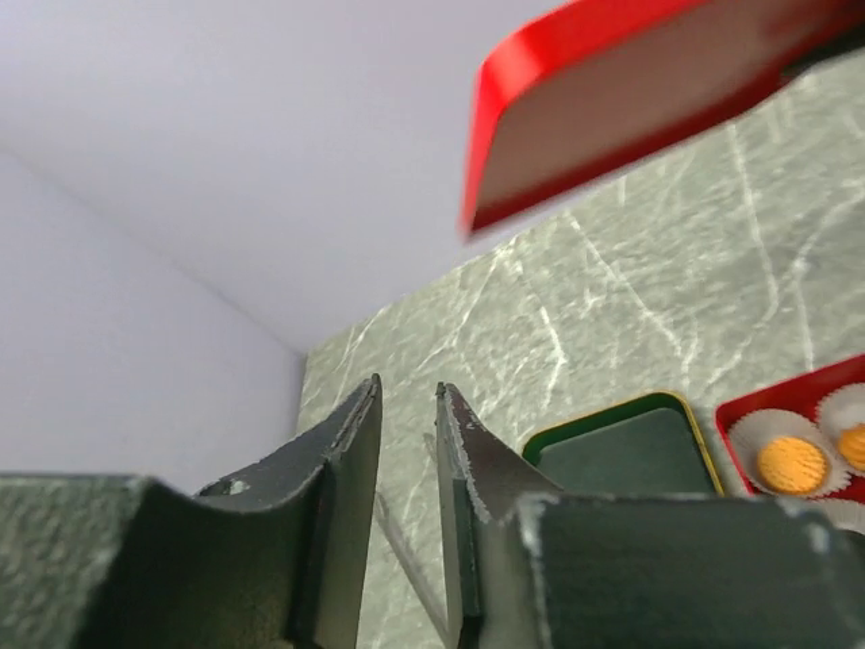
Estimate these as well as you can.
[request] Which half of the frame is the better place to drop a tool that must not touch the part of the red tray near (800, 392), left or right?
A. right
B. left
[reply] B. left
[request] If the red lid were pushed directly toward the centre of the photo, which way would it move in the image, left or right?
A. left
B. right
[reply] A. left
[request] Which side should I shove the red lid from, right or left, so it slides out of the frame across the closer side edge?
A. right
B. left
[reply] B. left
